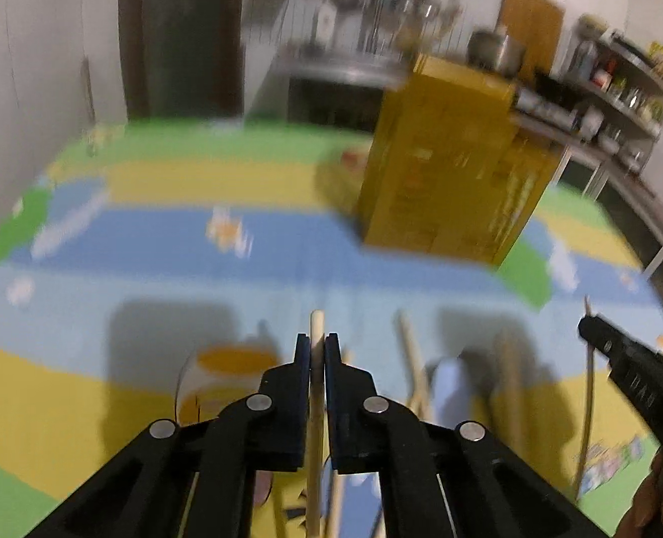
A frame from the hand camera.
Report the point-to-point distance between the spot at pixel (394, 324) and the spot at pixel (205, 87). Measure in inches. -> My estimate is 60 inches.
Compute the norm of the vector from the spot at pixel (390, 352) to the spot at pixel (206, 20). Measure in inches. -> 61 inches
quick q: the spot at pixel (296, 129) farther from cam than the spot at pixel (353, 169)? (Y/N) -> Y
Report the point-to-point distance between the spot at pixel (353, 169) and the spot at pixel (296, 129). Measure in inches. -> About 5 inches, straight-line.
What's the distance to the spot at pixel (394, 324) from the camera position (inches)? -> I'd say 9 inches.
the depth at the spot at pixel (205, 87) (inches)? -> About 49 inches.
